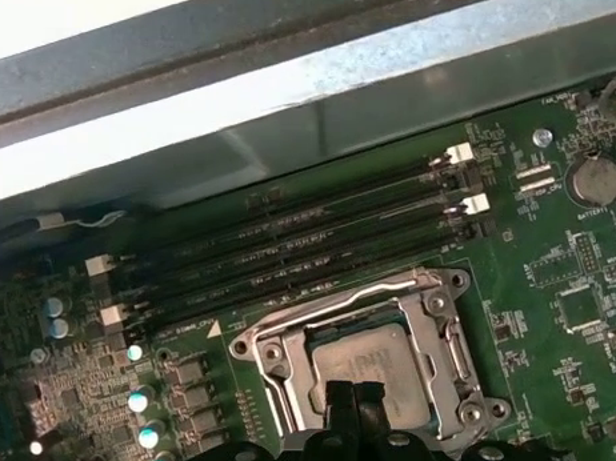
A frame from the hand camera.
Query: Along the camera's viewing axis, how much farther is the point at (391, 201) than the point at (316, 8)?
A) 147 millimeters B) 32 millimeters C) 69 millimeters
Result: A
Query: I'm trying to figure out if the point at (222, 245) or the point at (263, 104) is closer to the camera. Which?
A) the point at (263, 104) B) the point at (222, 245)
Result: A
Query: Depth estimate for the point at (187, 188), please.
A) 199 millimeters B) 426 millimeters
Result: A
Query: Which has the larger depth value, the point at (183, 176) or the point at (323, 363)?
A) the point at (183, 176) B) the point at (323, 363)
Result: B
